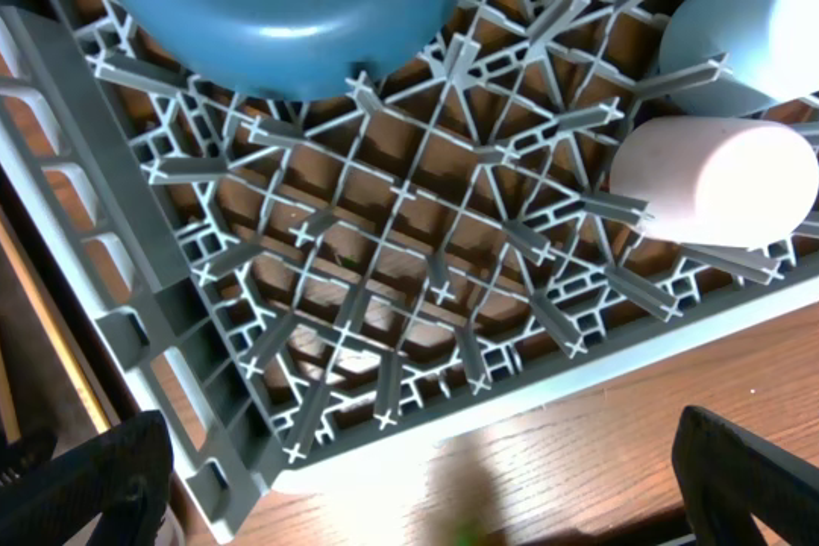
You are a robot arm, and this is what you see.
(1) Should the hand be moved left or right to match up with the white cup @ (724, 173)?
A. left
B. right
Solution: B
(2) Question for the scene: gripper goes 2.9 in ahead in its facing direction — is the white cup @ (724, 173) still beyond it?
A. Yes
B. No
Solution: A
